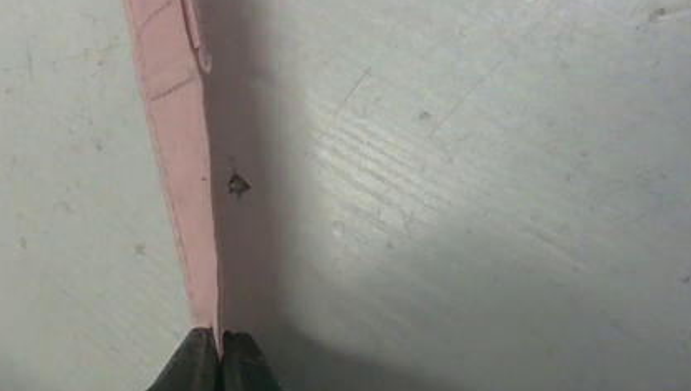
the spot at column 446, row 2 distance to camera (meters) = 0.122
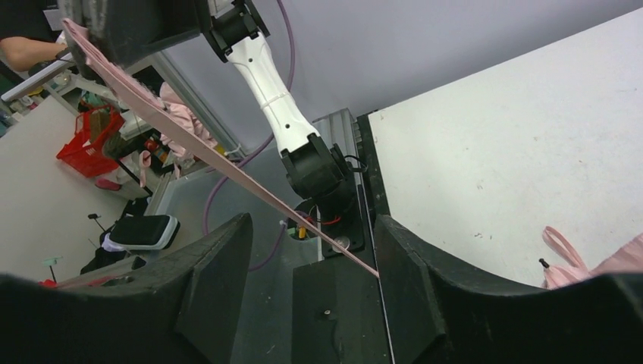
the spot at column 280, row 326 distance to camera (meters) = 0.474
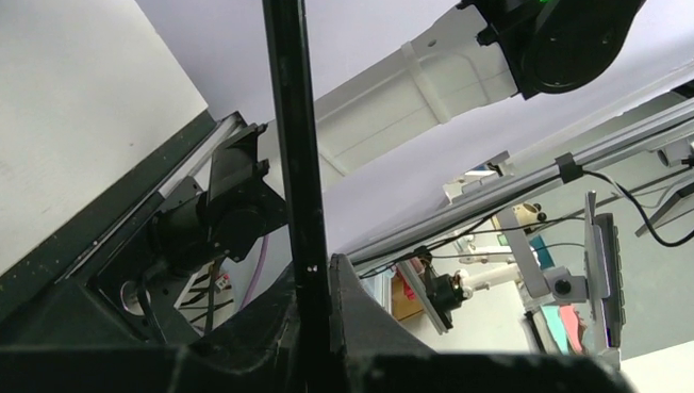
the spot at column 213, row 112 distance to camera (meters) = 0.698
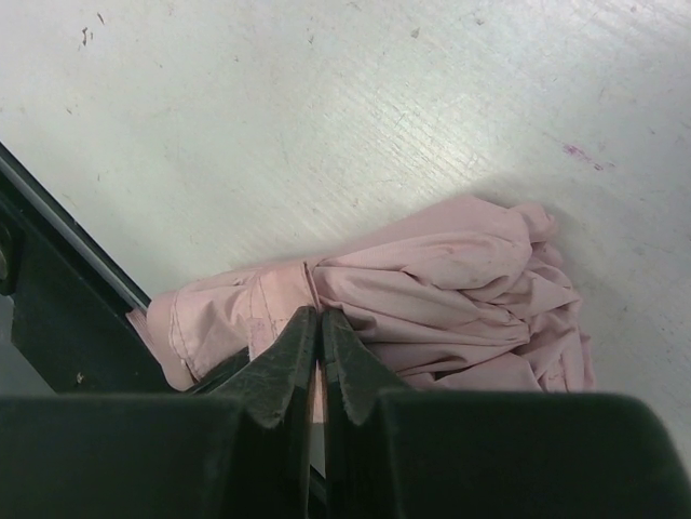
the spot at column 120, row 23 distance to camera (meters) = 0.211
